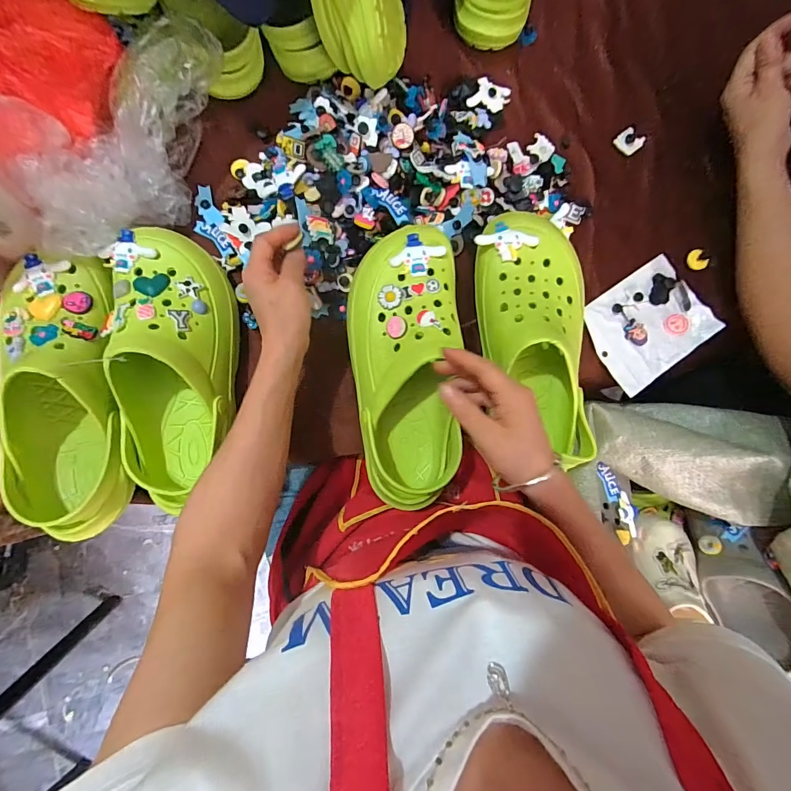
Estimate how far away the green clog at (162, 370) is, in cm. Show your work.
Endpoints: (177, 232), (162, 510)
Real span ≈ 27.8 cm
Span in pixels = √((177 − 162)² + (510 − 232)²) = 278 px
Focal length ≈ 390 px
Distance = focal length × real span / span in pixels = 390 × 27.8 / 278 = 39.0 cm
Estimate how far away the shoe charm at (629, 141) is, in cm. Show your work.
Endpoints: (623, 155), (644, 134)
Real span ≈ 3.7 cm
Span in pixels = √((644 − 623)² + (155 − 134)²) = 30 px
Distance = focal length × real span / span in pixels = 390 × 3.7 / 30 = 48.1 cm
